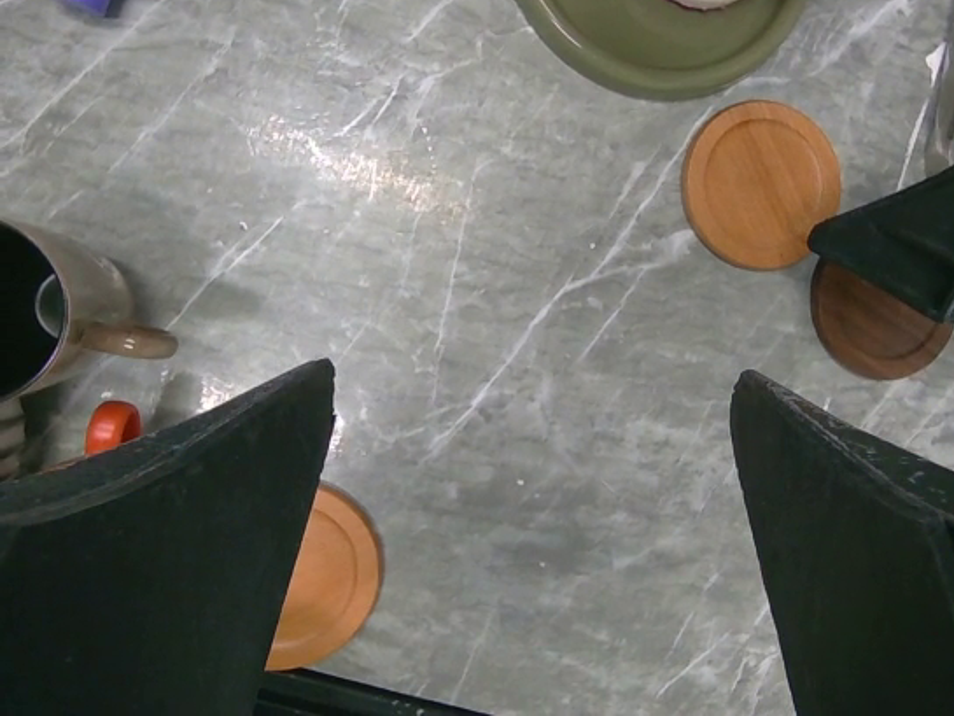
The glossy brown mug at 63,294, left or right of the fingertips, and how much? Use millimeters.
Roughly 163mm left for the glossy brown mug at 63,294.

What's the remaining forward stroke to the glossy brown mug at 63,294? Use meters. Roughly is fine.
0.06m ahead.

